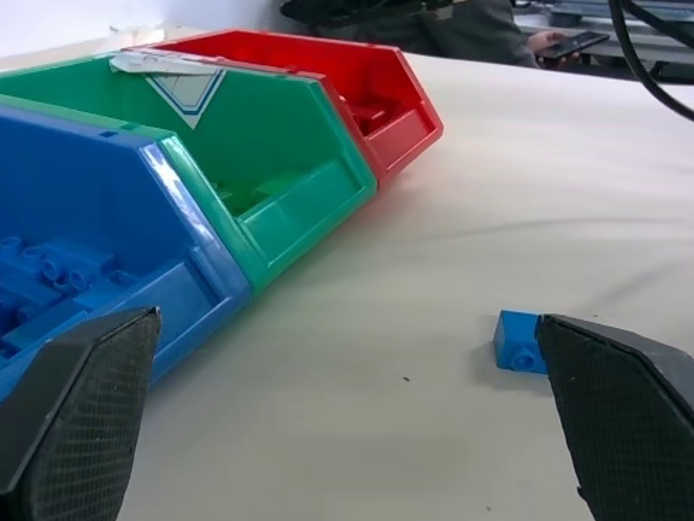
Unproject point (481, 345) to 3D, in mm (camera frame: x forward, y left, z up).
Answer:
(231, -55, -35)

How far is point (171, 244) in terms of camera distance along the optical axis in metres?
0.20

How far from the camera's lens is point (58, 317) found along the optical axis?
196 millimetres

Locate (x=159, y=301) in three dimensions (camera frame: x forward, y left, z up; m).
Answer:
(0.172, 0.059, -0.013)

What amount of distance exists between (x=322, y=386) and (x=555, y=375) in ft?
0.39

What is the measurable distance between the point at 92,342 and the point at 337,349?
155 millimetres

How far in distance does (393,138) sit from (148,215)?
0.18 m

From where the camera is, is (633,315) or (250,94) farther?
(250,94)

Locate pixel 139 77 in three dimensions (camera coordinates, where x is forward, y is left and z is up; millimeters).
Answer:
(321, 120, 106)

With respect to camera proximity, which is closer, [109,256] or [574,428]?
[574,428]

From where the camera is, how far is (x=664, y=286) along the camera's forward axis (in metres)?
0.28

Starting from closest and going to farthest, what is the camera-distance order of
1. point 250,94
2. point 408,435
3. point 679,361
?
point 679,361 → point 408,435 → point 250,94

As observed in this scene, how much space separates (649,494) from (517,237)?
253mm

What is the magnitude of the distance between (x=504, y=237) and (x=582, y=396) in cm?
23.3

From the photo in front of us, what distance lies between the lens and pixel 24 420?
0.06m

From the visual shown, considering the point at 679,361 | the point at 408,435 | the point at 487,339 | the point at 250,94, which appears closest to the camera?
the point at 679,361

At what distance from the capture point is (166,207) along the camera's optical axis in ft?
0.62

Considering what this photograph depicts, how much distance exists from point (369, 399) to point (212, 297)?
6.7 cm

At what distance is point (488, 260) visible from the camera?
0.29m

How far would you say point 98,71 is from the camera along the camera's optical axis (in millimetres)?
310

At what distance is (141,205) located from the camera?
0.19 metres

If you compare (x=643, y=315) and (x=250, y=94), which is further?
(x=250, y=94)

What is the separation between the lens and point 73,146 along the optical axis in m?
0.20
